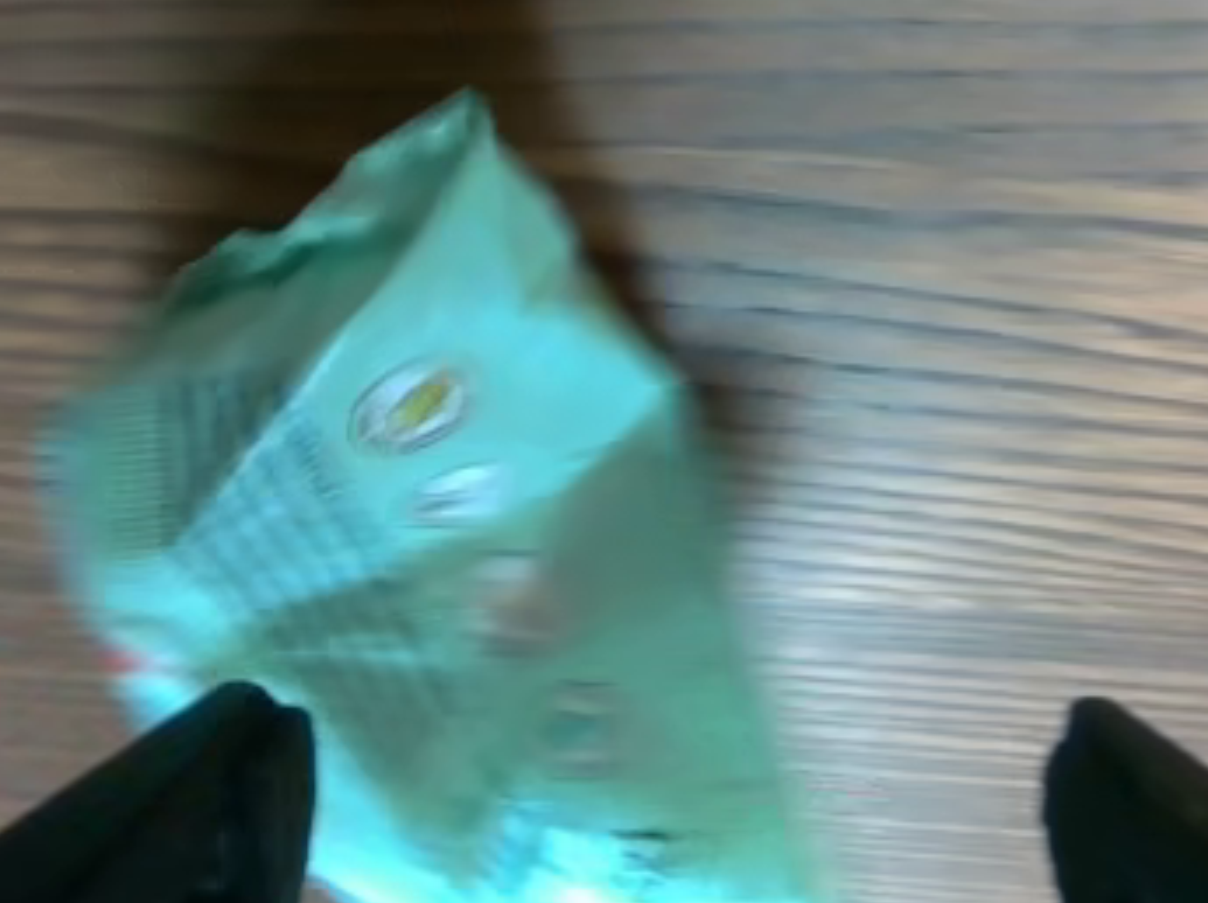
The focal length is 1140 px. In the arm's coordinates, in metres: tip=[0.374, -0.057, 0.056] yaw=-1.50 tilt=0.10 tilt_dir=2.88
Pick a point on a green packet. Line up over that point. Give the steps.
Green packet: pixel (390, 498)
Spot straight below the gripper: (678, 355)
Gap right in the image ≈ -0.028 m
Gap up in the image ≈ 0.006 m (measured in the arm's xy plane; from this camera angle, the point appears below the landing spot)
Image right, in the arm's axes = (cos(yaw), sin(yaw)) = (cos(-1.50), sin(-1.50)) = (0.071, -0.997)
Image up, in the arm's axes = (-sin(yaw), cos(yaw)) = (0.997, 0.071)
Move = gap right × image right + gap up × image up = -0.028 × (0.071, -0.997) + 0.006 × (0.997, 0.071) = (0.004, 0.028) m
Goal = tip + move = (0.374, -0.057) + (0.004, 0.028) = (0.378, -0.029) m
Length of the move = √(0.004² + 0.028²) = 0.028 m
Lined up before the move (within 0.02 m)? 0.028 ≥ 0.02, so no
